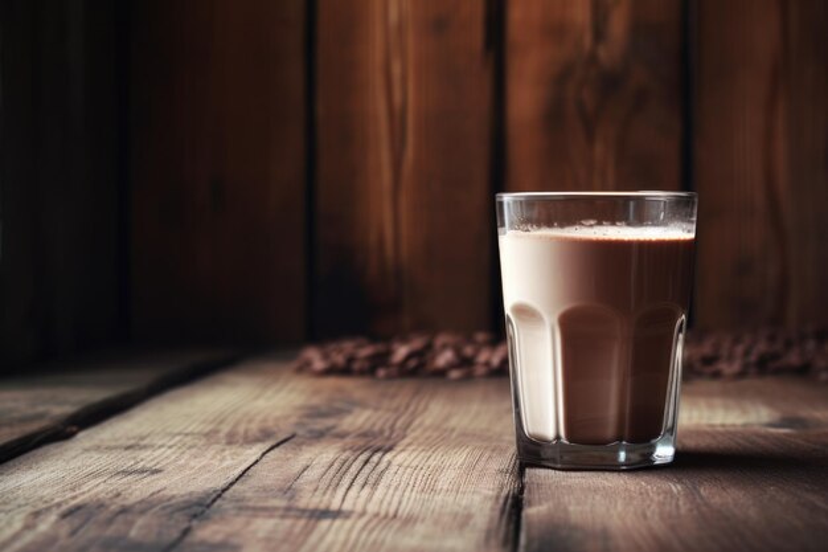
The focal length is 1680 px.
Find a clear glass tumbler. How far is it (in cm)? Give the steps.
Pixel: (595, 322)
Endpoints: (595, 192), (595, 467)
Size in pixels = 467 − 192 = 275 px
True size ≈ 12.0 cm
Distance = focal length × true size ÷ size in pixels = 1680 × 12.0 ÷ 275 = 73.3 cm
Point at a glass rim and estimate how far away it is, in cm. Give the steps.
Pixel: (595, 195)
Endpoints: (497, 195), (696, 195)
Size in pixels = 696 − 497 = 199 px
True size ≈ 8.5 cm
Distance = focal length × true size ÷ size in pixels = 1680 × 8.5 ÷ 199 = 71.8 cm
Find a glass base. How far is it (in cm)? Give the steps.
Pixel: (595, 454)
Endpoints: (517, 454), (675, 454)
Size in pixels = 675 − 517 = 158 px
True size ≈ 6.8 cm
Distance = focal length × true size ÷ size in pixels = 1680 × 6.8 ÷ 158 = 72.3 cm
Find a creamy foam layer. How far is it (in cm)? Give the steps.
Pixel: (607, 233)
Endpoints: (507, 233), (695, 234)
Size in pixels = √((695 − 507)² + (234 − 233)²) = 188 px
True size ≈ 8.1 cm
Distance = focal length × true size ÷ size in pixels = 1680 × 8.1 ÷ 188 = 72.4 cm
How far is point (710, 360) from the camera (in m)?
1.052
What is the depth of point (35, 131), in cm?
107.0
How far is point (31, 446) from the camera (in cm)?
77.4
